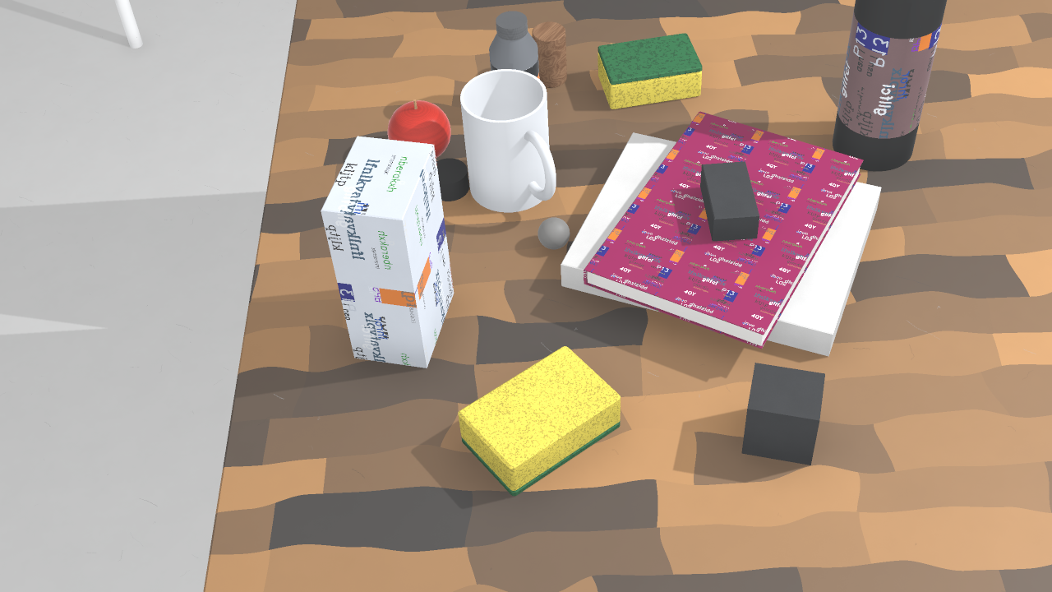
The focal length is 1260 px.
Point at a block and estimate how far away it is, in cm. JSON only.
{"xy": [783, 413], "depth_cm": 92.6}
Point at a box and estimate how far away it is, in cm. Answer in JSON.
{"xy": [389, 250], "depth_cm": 95.0}
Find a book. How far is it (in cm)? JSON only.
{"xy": [726, 274], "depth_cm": 104.1}
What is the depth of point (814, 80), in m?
1.29
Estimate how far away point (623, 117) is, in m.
1.26
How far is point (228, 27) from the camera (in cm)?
273.8
